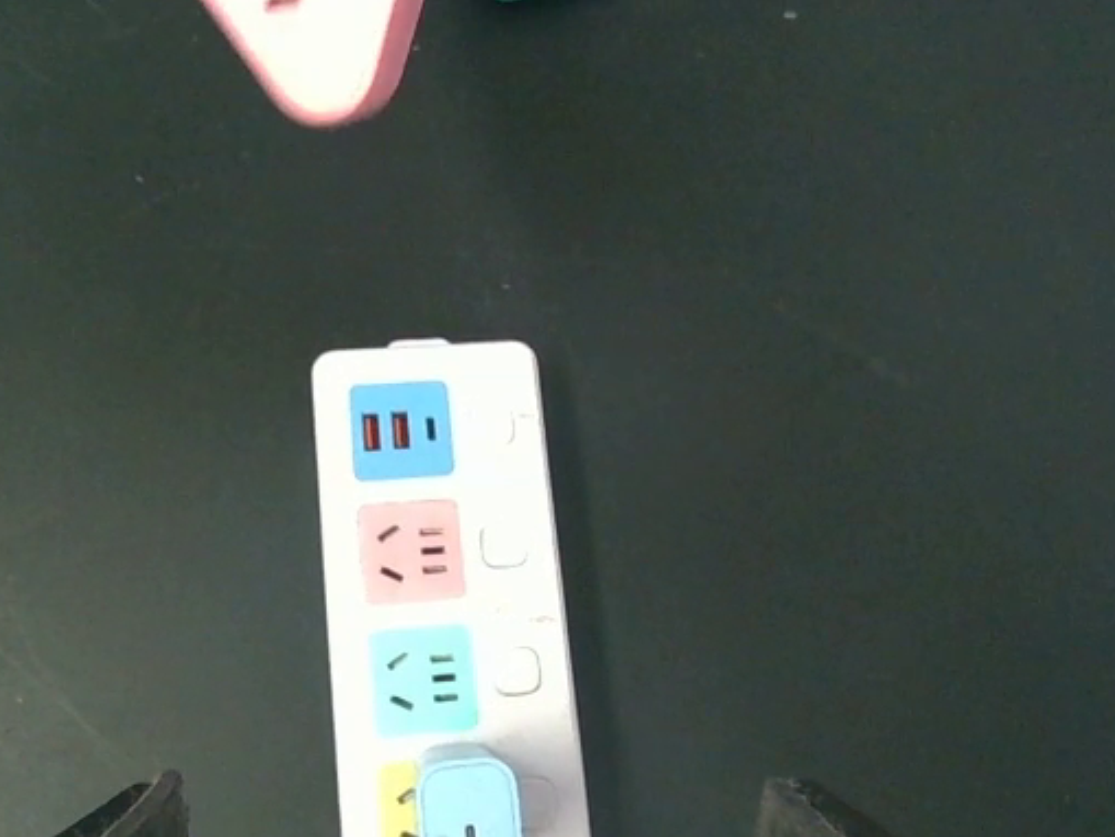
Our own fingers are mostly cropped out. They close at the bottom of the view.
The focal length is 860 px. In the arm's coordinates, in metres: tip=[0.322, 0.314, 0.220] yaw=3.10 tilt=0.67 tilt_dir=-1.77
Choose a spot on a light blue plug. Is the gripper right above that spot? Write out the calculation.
Light blue plug: at (467, 787)
Where the gripper would land: (403, 752)
Gap right in the picture ≈ 0.015 m
Gap up in the picture ≈ -0.007 m
Picture right, in the arm's axes = (cos(yaw), sin(yaw)) = (cos(3.10), sin(3.10)) = (-0.999, 0.042)
Picture up, in the arm's axes = (-sin(yaw), cos(yaw)) = (-0.042, -0.999)
Move = gap right · picture right + gap up · picture up = 0.015 · (-0.999, 0.042) + (-0.007) · (-0.042, -0.999) = (-0.015, 0.008) m
Target = tip + move = (0.322, 0.314) + (-0.015, 0.008) = (0.307, 0.322) m
Distance to move = √((-0.015)² + 0.008²) = 0.017 m
Lined up (within 0.02 m)? 0.017 < 0.02, so yes
